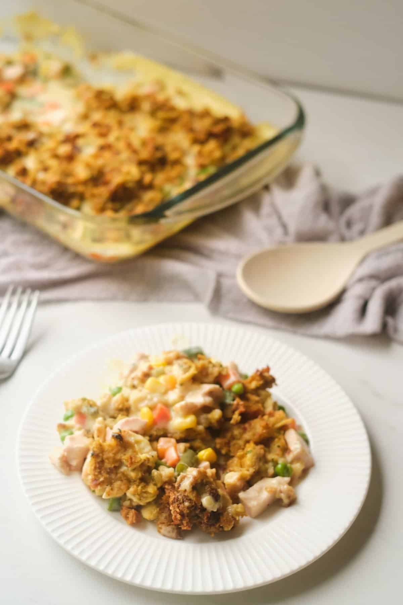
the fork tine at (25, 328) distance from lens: 727mm.
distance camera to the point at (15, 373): 704mm.
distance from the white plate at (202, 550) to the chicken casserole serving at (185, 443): 72mm.
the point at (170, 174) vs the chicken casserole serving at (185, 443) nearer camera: The chicken casserole serving at (185, 443).
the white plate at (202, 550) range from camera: 571mm.
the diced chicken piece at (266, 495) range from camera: 592mm.
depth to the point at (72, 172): 832mm.
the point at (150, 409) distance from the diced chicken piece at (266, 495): 91mm.
